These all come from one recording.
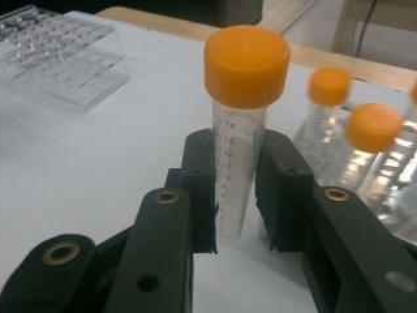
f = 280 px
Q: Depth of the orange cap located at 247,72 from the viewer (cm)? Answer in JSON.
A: {"estimate_cm": 5.6}
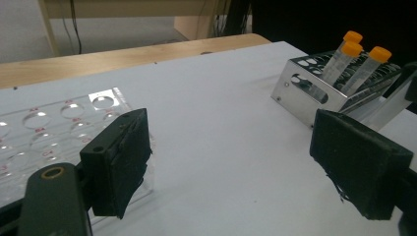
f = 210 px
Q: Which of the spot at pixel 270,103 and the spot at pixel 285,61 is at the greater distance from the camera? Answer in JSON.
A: {"estimate": "spot at pixel 285,61"}
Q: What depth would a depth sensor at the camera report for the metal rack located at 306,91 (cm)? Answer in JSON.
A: {"estimate_cm": 32.4}
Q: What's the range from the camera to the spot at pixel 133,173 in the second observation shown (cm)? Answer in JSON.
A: {"estimate_cm": 8.0}
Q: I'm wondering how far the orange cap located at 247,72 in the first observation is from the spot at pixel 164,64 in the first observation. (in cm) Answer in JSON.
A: {"estimate_cm": 38.3}
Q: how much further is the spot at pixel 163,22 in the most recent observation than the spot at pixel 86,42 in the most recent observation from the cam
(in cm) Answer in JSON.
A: {"estimate_cm": 62.3}
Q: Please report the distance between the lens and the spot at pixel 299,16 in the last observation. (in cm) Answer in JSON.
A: {"estimate_cm": 113.8}
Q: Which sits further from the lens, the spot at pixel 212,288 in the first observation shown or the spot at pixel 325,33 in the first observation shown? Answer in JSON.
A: {"estimate": "spot at pixel 325,33 in the first observation shown"}
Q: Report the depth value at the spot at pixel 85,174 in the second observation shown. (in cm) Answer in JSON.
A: {"estimate_cm": 6.6}
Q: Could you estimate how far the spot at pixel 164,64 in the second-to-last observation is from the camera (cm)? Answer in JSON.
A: {"estimate_cm": 41.3}
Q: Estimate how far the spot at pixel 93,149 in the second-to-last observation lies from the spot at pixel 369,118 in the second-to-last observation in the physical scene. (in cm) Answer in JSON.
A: {"estimate_cm": 26.2}
